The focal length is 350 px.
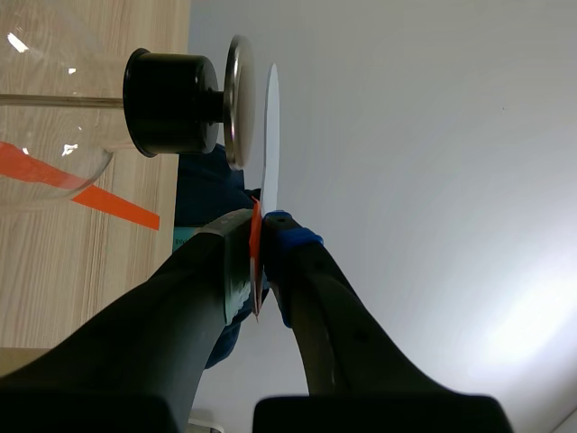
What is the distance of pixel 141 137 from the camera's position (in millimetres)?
128

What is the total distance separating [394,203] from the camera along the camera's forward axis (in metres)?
1.06

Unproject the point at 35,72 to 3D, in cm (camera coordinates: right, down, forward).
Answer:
(-17.2, -9.4, 23.1)

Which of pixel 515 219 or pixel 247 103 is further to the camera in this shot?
pixel 515 219

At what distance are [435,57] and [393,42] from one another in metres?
0.11

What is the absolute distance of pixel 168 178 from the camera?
0.50m

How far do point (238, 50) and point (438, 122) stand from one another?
916 mm

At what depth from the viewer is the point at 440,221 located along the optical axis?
108.9 centimetres

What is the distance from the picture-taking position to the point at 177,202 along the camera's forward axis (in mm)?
567

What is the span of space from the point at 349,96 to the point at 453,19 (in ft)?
0.94

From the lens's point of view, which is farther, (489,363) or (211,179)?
(489,363)

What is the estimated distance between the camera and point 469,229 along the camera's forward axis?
110.3cm

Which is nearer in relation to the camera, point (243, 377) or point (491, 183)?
point (491, 183)

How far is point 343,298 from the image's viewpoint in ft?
0.25

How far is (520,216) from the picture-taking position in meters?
1.07

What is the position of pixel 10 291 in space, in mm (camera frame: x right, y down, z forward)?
(-174, 47, 212)

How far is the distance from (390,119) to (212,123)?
862 millimetres

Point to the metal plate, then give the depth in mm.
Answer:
(235, 103), 114 mm
